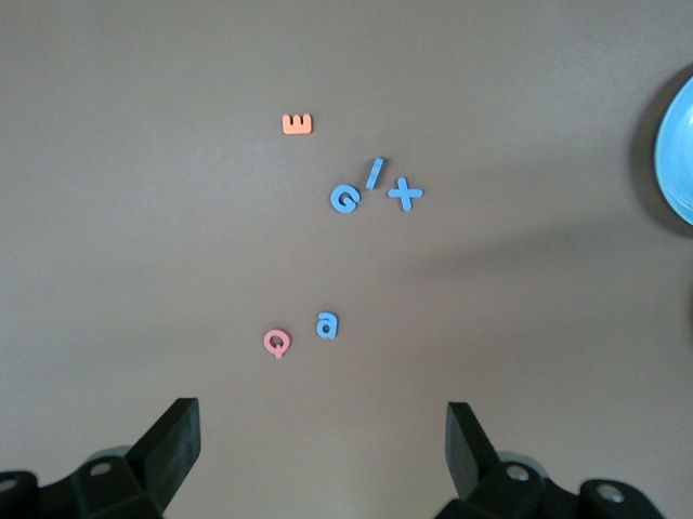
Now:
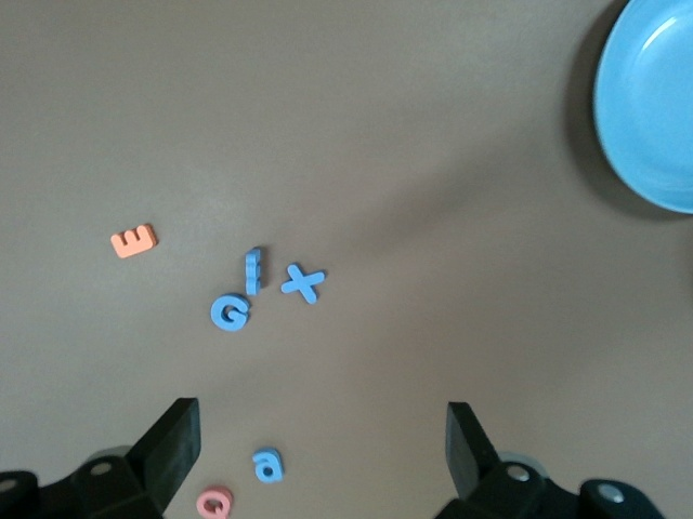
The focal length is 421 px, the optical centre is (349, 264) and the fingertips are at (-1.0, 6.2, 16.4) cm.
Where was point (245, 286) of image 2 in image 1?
[362, 183]
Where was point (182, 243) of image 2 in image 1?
[329, 137]
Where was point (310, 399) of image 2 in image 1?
[376, 283]
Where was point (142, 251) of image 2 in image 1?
[300, 133]
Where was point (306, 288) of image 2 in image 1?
[406, 198]
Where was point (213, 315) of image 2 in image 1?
[333, 196]
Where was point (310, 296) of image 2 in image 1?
[406, 205]
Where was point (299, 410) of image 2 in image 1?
[365, 289]
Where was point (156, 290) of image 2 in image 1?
[298, 165]
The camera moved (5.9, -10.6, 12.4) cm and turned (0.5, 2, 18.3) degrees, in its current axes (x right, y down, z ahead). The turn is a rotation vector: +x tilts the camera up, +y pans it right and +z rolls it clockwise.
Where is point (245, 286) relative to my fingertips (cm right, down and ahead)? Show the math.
Match in image 1: (362, 183)
Lens distortion: small
With the camera's turn undone = (362, 183) rotated by (-0.5, -2, -18.3) degrees = (322, 189)
Disparity in y = 189 - 286 = -97 px
Pixels from centre = 189 - 264 = -75 px
Depth = (focal length * move down - pixels from centre * move ahead) / disparity = (421 * (-10.6) - (-75) * 12.4) / (-97) = (-4462.6 - (-930)) / (-97) = -3532.6 / (-97) = 36.4 cm
Right of the camera = (x - centre x) * depth / focal length = (245 - 349) * 36.4 / 421 = -9.0 cm
Down from the camera = (y - centre y) * depth / focal length = (286 - 264) * 36.4 / 421 = 1.9 cm
From the fingertips = (right, down, depth) - fingertips = (-9.0, 1.9, 36.4) - (-1.0, 6.2, 16.4) = (-8.0, -4.3, 20.0) cm
Between the fingers? no
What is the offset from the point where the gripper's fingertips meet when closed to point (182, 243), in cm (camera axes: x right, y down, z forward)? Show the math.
Match in image 1: (329, 137)
Lens distortion: small
With the camera's turn undone = (329, 137) rotated by (-0.5, -2, -18.3) degrees = (276, 155)
Disparity in x = 276 - 182 = 94 px
Pixels from centre = 276 - 349 = -73 px
Depth = (focal length * move right - pixels from centre * move ahead) / disparity = (421 * 5.9 - (-73) * 12.4) / 94 = (2483.9 - (-905.2)) / 94 = 3389.1 / 94 = 36.1 cm
Right of the camera = (x - centre x) * depth / focal length = (182 - 349) * 36.1 / 421 = -14.3 cm
Down from the camera = (y - centre y) * depth / focal length = (243 - 264) * 36.1 / 421 = -1.8 cm
From the fingertips = (right, down, depth) - fingertips = (-14.3, -1.8, 36.1) - (-1.0, 6.2, 16.4) = (-13.3, -8.0, 19.7) cm
Between the fingers? no
